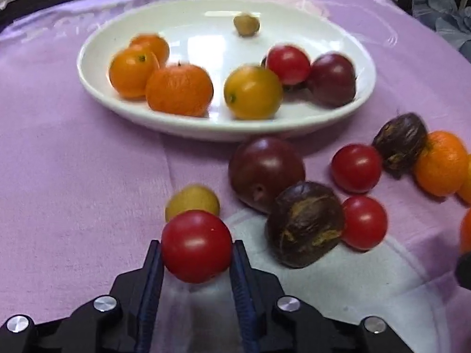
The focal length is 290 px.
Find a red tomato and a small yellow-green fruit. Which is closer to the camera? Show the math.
Red tomato: at (197, 246), depth ≈ 10.8 cm
Small yellow-green fruit: at (191, 200), depth ≈ 13.9 cm
Comparison: 10.8 < 13.9
Answer: red tomato
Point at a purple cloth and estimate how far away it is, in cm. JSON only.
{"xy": [11, 175], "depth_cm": 18.0}
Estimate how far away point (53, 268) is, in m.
0.139
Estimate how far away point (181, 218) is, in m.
0.117
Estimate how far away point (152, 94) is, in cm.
17.6
